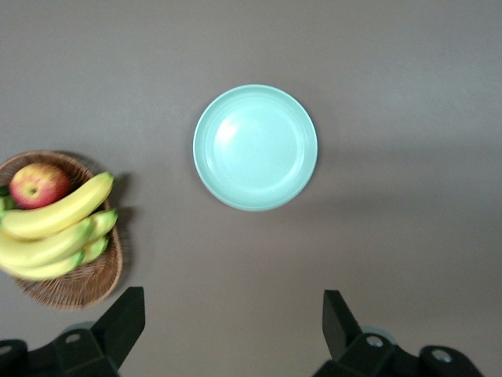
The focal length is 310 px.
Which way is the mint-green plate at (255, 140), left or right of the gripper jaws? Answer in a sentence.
In this image, the mint-green plate at (255, 140) sits on the gripper's right.

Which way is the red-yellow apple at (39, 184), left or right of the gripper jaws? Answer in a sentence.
In this image, the red-yellow apple at (39, 184) sits on the gripper's left.

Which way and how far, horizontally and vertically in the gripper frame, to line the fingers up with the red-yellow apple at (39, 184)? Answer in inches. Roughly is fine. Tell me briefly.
Shift 12 in left and 2 in up.

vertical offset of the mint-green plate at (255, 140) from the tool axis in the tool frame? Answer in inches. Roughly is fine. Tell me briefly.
Move 5 in up.

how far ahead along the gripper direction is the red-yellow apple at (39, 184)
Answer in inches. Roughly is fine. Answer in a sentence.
The approach-axis offset between the TCP and the red-yellow apple at (39, 184) is 12 in.

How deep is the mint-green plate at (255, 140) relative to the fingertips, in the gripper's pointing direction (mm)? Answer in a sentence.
The along-axis distance from the fingertips to the mint-green plate at (255, 140) works out to 352 mm.

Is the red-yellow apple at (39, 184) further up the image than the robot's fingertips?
Yes.

